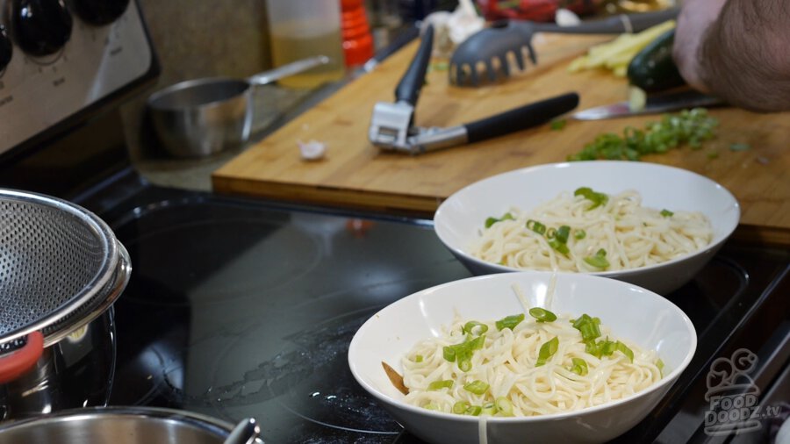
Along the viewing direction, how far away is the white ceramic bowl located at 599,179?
117.7 centimeters.

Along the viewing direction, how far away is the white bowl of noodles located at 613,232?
106.9 centimeters.

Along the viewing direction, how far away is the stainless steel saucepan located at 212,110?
135.7 centimeters.

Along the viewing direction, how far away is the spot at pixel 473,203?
114.2 centimeters.

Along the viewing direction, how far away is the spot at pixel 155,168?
137.5 centimeters.

